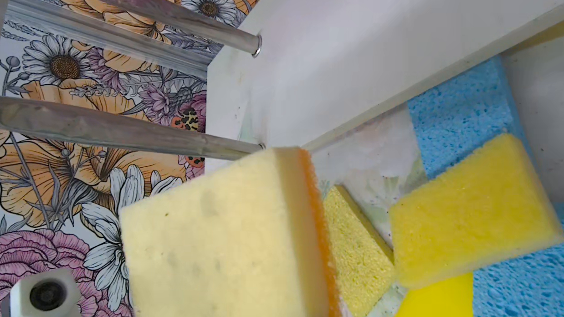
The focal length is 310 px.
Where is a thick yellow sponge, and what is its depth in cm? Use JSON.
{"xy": [477, 218], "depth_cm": 20.3}
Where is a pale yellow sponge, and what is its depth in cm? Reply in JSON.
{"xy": [225, 242], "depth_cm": 11.1}
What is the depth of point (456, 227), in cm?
21.5
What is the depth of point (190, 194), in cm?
12.4
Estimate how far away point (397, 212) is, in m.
0.272
